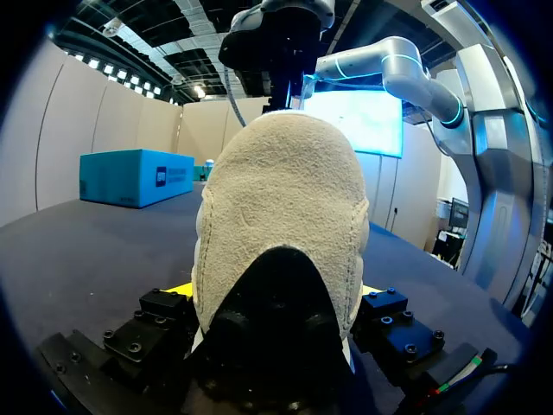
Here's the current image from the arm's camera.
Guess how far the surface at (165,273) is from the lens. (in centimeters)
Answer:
15.2 centimeters
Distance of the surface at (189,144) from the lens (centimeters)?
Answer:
242.0 centimeters
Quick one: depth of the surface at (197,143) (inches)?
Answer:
94.2 inches
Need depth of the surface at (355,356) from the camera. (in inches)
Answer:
3.2 inches
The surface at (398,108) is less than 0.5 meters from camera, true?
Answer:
no
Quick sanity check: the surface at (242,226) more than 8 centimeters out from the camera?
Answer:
no
